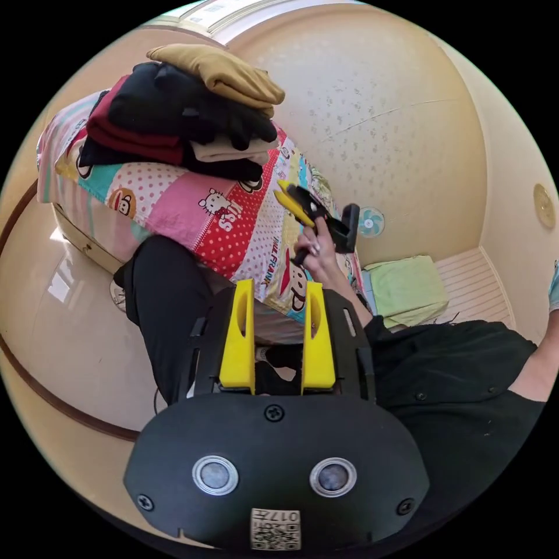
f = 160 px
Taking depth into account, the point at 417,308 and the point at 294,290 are 260.6 centimeters apart.
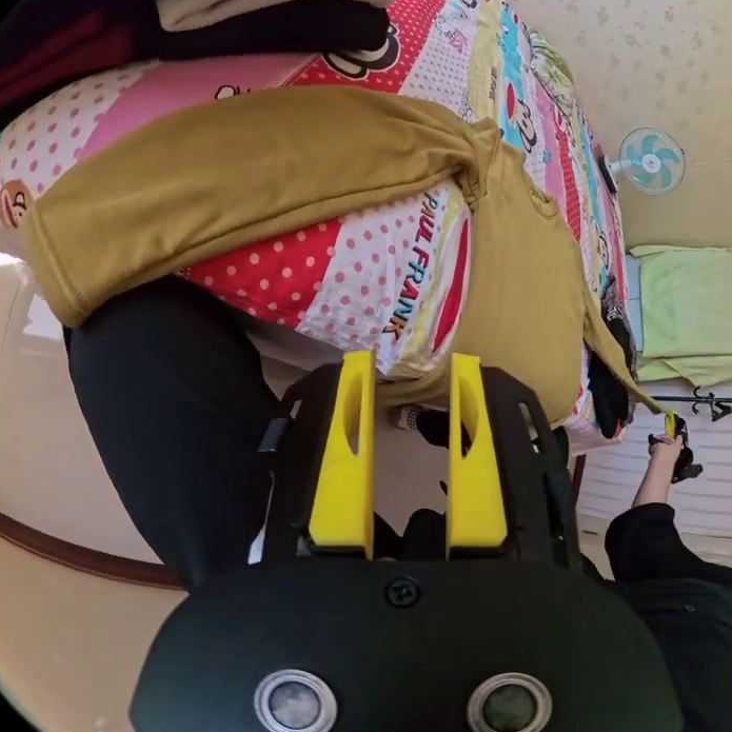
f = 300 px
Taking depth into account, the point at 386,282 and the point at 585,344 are 69.2 centimeters apart.
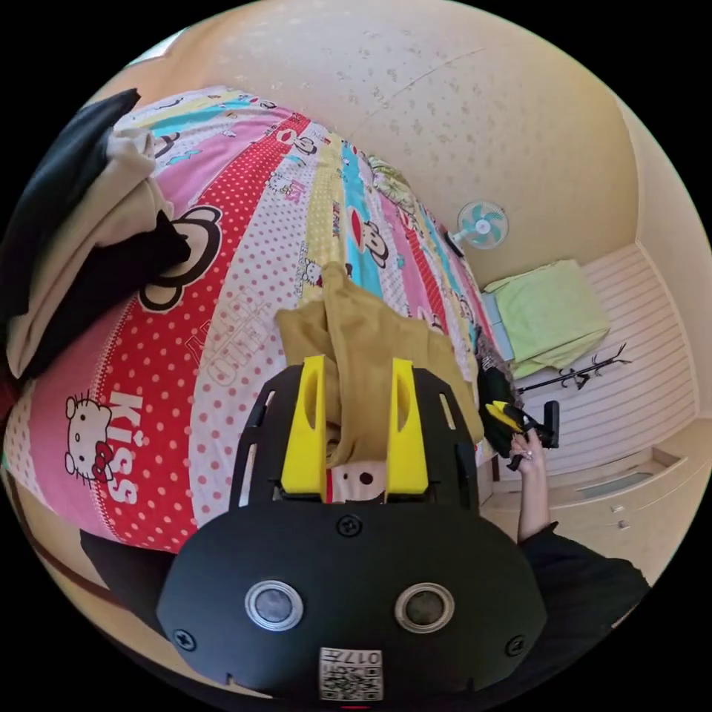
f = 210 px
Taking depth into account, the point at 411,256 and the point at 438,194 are 107.8 centimeters apart.
